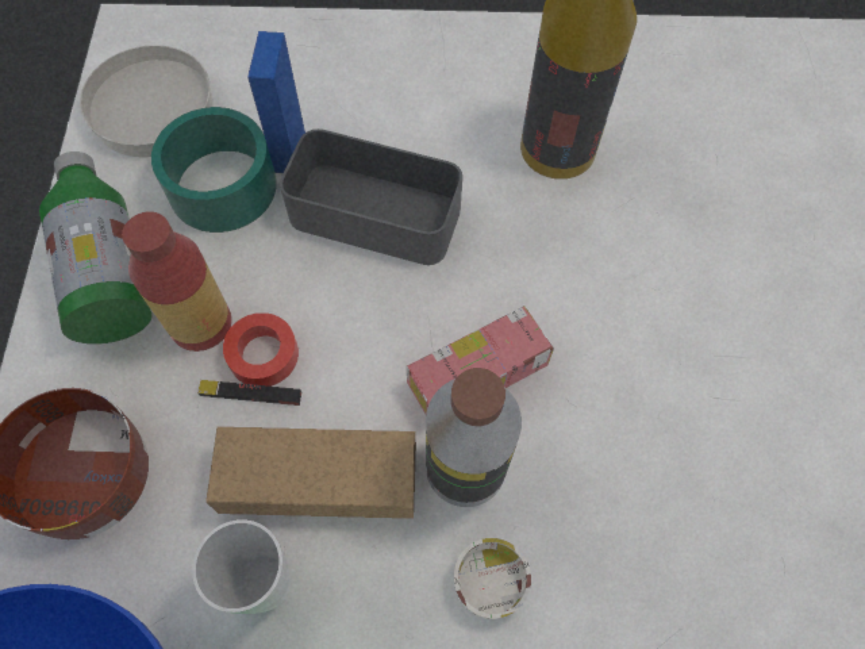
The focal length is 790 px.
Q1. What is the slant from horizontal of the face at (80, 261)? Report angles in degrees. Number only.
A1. 3

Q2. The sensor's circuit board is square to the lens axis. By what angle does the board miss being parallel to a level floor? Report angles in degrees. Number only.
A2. 25

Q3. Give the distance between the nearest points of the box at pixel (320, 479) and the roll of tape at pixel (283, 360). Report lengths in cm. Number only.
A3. 4.3

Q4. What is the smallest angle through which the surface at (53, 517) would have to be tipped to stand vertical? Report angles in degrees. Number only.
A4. 90

